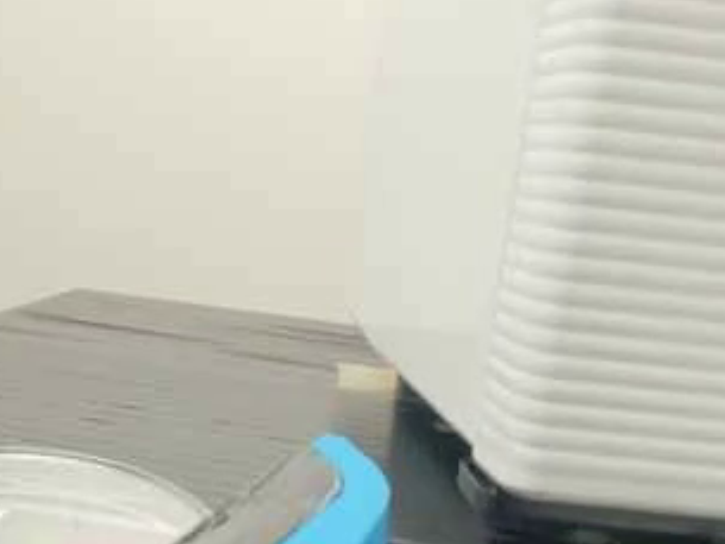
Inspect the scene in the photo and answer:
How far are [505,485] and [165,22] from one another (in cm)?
83.4

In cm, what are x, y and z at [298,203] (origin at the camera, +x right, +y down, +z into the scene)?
(-6.5, -6.9, 108.0)

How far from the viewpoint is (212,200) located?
1088 millimetres

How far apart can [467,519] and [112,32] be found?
2.546ft

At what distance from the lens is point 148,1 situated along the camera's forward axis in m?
1.076

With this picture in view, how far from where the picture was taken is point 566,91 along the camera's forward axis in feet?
1.066

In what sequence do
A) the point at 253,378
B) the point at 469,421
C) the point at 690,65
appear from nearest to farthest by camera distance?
the point at 690,65 → the point at 469,421 → the point at 253,378

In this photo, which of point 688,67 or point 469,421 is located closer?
point 688,67

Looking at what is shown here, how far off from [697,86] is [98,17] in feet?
2.836

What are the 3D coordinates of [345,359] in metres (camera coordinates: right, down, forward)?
(-0.012, 0.066, 0.799)

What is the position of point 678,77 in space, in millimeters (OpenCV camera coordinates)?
(90, -55, 322)

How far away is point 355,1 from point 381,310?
21.15 inches

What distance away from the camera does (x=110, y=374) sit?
0.664 metres

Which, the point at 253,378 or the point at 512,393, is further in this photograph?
the point at 253,378

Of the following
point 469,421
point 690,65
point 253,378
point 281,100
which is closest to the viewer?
point 690,65

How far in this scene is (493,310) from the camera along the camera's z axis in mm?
365

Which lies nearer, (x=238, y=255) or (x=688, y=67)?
(x=688, y=67)

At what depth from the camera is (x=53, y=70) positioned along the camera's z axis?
109.2 centimetres

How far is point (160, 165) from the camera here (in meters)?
1.089

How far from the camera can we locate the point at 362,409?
25.31 inches

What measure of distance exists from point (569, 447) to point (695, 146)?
98 millimetres

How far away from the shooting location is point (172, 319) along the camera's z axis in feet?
2.989

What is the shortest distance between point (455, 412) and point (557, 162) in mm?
115
